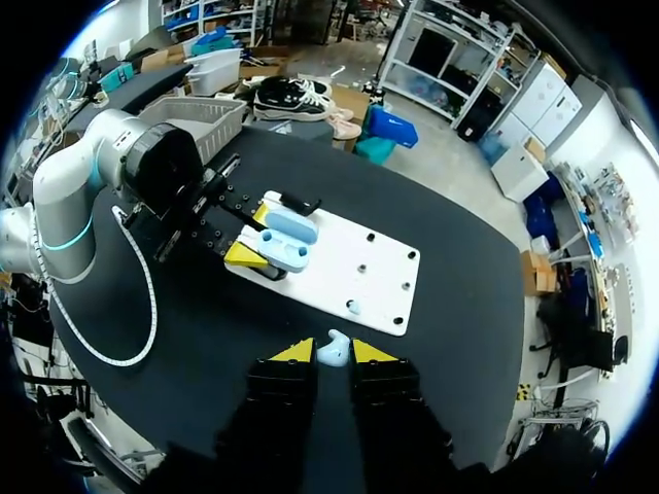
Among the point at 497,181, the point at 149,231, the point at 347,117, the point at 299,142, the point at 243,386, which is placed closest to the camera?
the point at 243,386

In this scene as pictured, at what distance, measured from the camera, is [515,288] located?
0.416 metres

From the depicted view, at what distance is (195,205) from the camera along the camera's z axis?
0.164 m

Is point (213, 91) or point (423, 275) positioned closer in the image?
point (423, 275)

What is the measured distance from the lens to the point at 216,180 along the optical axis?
0.175 metres

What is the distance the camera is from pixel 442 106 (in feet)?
7.117

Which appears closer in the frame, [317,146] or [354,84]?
[317,146]

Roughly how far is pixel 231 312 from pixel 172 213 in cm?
17.8

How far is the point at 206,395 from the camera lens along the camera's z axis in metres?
0.226

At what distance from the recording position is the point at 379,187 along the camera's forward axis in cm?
43.1

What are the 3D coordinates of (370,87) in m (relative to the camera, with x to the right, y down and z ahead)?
(0.276, -1.304, 1.267)

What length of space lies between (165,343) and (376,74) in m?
3.742

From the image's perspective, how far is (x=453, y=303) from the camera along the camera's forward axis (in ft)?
1.180

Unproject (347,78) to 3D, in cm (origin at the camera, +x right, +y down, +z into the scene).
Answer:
(18.8, -250.7, 225.7)

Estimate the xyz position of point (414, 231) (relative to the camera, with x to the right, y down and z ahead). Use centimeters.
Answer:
(15.8, -5.4, 40.5)

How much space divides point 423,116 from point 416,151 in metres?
1.021

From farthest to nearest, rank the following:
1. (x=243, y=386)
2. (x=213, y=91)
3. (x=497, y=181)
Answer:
(x=497, y=181), (x=213, y=91), (x=243, y=386)

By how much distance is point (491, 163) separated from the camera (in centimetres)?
211.1

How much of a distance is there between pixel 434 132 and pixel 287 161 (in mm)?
2485

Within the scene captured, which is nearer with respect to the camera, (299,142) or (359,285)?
(359,285)

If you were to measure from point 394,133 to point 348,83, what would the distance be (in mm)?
1810

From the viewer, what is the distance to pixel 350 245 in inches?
13.94

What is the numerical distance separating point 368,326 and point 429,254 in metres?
0.190
